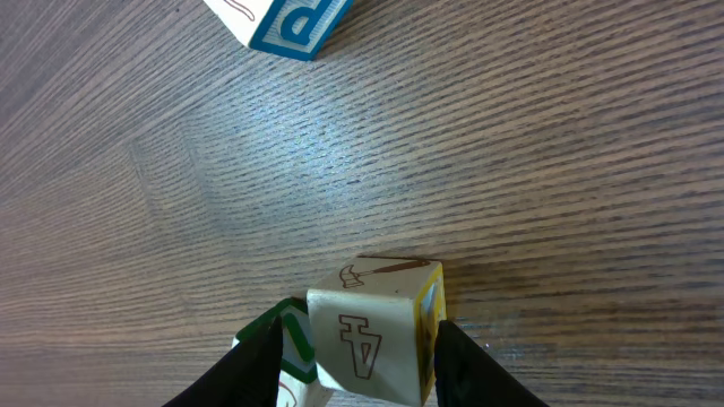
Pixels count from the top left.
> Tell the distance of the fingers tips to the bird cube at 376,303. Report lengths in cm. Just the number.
1.2
